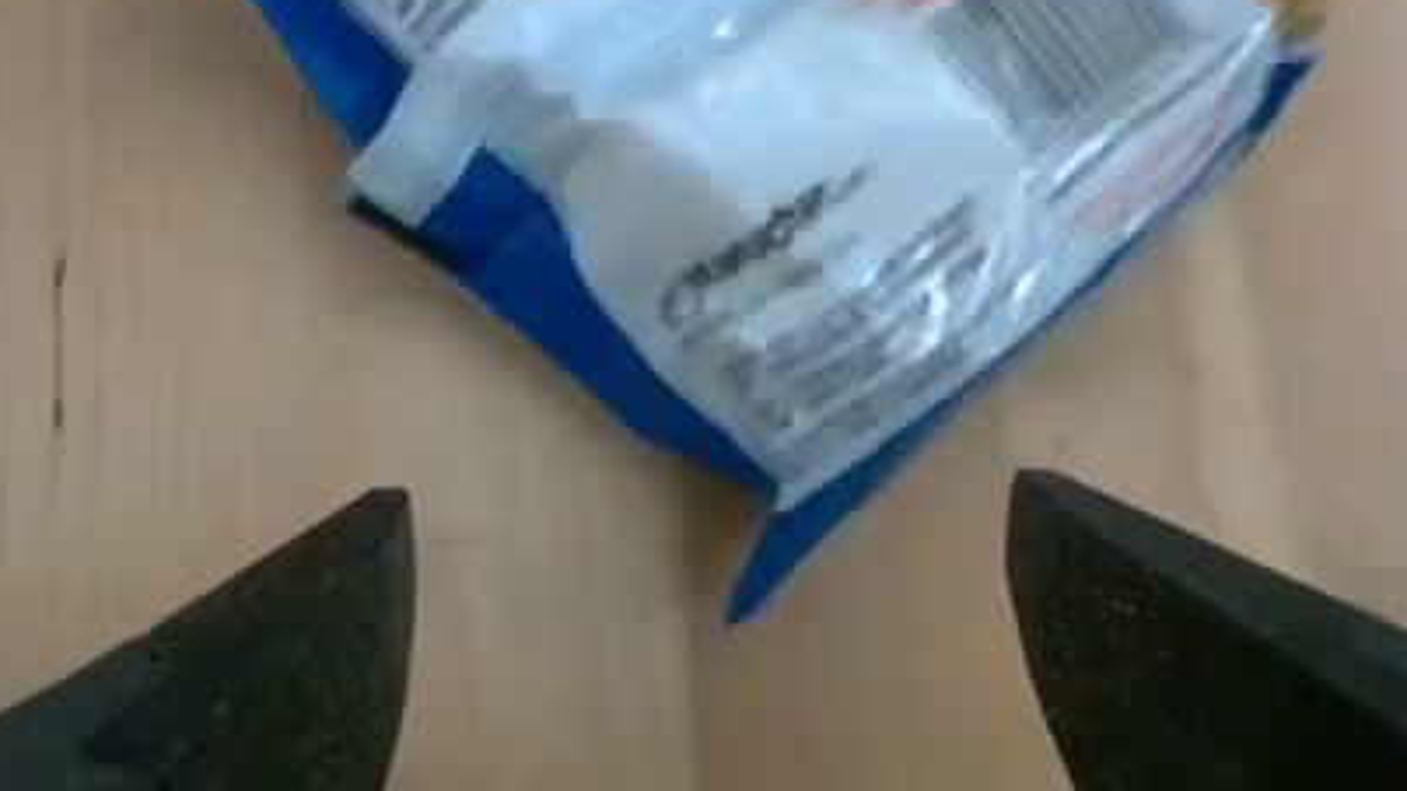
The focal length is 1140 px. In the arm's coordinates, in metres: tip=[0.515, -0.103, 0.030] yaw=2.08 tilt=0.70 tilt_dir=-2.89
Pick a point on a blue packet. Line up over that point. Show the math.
Blue packet: pixel (792, 78)
Going straight down, the gripper lands at: (639, 585)
Error right in the image ≈ 0.010 m
Error up in the image ≈ 0.051 m
Image right, in the arm's axes = (cos(yaw), sin(yaw)) = (cos(2.08), sin(2.08)) = (-0.487, 0.873)
Image up, in the arm's axes = (-sin(yaw), cos(yaw)) = (-0.873, -0.487)
Move = error right × image right + error up × image up = 0.010 × (-0.487, 0.873) + 0.051 × (-0.873, -0.487) = (-0.049, -0.016) m
Goal = tip + move = (0.515, -0.103) + (-0.049, -0.016) = (0.466, -0.119) m
Distance to move = √((-0.049)² + (-0.016)²) = 0.052 m
Lined up already (within 0.02 m)? 0.052 ≥ 0.02, so no
